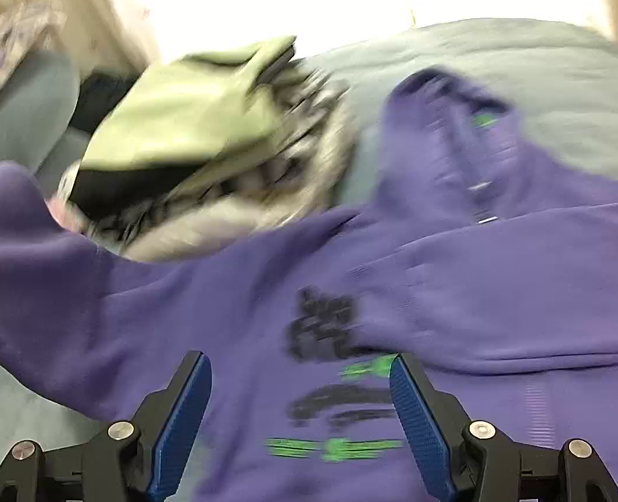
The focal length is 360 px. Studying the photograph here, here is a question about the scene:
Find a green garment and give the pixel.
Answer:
(196, 116)

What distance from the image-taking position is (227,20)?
1.21 meters

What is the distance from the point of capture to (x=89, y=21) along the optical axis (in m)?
1.07

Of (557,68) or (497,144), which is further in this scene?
(557,68)

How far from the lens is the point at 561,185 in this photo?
32.8 cm

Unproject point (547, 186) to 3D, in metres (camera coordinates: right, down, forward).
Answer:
(0.267, -0.075, 0.333)

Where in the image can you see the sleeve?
[53, 281]

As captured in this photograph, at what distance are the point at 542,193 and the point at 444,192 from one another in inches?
4.49

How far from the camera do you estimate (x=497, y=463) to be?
6.1 cm

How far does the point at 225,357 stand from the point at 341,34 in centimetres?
129.0

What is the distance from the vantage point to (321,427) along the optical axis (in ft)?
0.78

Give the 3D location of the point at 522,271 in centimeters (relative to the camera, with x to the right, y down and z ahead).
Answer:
(18.6, 1.6, 27.3)

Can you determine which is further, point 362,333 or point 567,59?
point 567,59

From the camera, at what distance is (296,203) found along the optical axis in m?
0.37

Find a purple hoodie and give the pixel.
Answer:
(487, 291)

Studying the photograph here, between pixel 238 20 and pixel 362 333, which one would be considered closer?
pixel 362 333

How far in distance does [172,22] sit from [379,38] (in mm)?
872

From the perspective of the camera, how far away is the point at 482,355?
0.23 meters

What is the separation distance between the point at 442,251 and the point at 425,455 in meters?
0.25

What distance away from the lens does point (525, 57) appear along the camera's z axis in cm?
62.8
